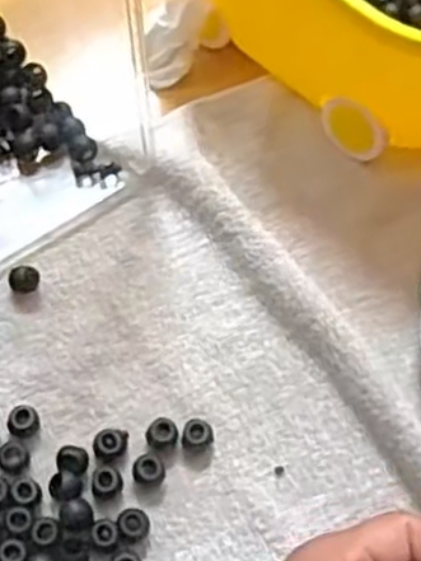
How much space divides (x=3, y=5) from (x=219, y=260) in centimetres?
19.6

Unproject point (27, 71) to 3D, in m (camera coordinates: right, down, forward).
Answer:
(-0.103, -0.117, 0.501)

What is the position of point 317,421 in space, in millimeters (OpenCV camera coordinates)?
(51, 69, 444)

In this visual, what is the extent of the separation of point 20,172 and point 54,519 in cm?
19.6

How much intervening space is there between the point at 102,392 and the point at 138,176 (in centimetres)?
12.4

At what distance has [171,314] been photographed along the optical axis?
46.1 cm

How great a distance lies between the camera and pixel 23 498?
399mm

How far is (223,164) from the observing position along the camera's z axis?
20.00 inches

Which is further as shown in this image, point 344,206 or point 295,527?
point 344,206

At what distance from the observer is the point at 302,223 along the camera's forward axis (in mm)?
490

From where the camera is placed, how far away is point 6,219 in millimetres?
474

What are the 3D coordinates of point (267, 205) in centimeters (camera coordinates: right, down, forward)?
(3.0, -4.0, 49.4)

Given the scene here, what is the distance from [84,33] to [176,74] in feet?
0.23

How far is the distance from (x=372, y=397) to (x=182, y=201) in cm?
14.3

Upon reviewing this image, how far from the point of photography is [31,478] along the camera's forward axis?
0.41 meters

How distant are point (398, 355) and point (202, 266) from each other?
109 mm

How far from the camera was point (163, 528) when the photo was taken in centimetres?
41.2

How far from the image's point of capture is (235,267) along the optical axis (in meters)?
0.47

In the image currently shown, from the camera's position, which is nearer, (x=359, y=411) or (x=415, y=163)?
(x=359, y=411)

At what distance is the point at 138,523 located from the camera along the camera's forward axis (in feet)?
1.32

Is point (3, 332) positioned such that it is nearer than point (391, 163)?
Yes
